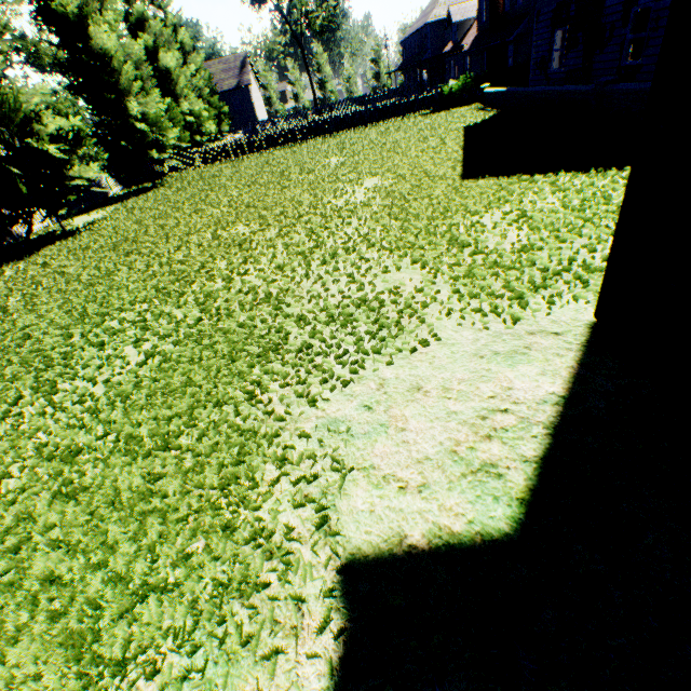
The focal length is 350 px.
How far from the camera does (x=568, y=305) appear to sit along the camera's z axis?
3936 mm

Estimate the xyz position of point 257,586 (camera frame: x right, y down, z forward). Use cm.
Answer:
(-55, 151, 216)

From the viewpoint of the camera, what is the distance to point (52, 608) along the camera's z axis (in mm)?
2295

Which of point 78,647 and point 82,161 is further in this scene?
point 82,161

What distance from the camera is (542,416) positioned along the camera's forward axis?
2.79 m

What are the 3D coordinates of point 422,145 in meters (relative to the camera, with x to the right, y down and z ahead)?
(3.04, -7.88, 13.59)

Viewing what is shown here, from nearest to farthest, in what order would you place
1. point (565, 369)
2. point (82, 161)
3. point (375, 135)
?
point (565, 369) < point (82, 161) < point (375, 135)

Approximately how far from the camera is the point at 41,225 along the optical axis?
1675 centimetres

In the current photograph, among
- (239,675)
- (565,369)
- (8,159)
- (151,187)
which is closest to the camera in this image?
(239,675)

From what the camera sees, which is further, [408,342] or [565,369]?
[408,342]

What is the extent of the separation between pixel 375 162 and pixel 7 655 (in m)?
14.2

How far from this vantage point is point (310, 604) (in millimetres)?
2080

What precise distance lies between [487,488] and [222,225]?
9.91 m

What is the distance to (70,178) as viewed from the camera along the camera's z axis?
13391 mm

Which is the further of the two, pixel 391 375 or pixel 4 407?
pixel 4 407

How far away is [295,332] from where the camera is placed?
4590mm

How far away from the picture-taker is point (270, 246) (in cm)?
751

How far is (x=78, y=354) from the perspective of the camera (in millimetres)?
5242

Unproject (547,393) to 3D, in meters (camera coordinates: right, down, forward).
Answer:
(1.73, 0.41, 2.95)

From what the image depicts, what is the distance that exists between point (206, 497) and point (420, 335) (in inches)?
105

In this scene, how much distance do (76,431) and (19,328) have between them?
4621mm

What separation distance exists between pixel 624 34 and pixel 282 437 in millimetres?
18506

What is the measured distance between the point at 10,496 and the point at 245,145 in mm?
29649
